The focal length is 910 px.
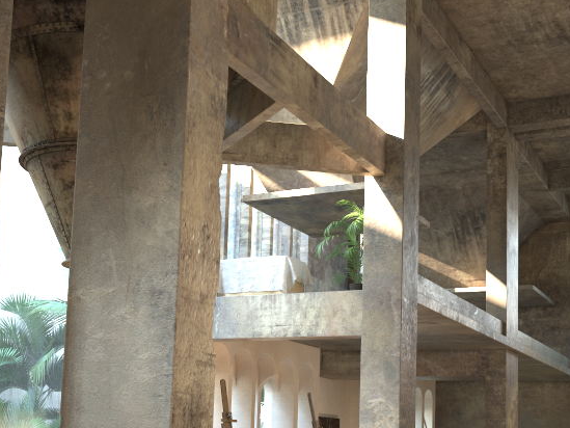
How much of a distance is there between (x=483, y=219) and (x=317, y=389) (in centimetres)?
813

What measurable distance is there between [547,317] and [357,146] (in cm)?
1762

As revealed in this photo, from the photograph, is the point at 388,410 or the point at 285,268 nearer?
the point at 388,410

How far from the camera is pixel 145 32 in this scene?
25.3ft

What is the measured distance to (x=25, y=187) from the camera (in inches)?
2175

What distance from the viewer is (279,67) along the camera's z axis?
1097 centimetres

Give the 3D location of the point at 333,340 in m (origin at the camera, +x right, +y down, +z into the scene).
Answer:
(1.04, 2.68, 19.32)

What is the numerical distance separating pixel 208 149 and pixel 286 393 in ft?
42.5

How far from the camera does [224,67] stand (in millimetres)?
7950

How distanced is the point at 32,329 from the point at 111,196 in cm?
4739

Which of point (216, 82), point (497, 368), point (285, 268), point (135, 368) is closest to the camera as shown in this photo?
point (135, 368)

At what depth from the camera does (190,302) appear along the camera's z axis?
712cm

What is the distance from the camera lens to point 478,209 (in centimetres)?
2597

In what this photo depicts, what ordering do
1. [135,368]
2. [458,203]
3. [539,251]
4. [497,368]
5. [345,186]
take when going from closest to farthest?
[135,368] → [345,186] → [497,368] → [458,203] → [539,251]

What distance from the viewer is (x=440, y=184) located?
1005 inches

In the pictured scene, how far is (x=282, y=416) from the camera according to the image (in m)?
19.6

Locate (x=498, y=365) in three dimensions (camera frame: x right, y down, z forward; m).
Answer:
(4.62, 3.27, 19.80)

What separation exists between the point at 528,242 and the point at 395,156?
16.7m

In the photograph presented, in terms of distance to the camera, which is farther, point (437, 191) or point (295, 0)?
point (437, 191)

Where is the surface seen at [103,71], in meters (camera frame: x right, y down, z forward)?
(-1.54, -1.19, 7.82)

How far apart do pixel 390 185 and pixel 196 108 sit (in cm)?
687

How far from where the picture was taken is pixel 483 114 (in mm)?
21385
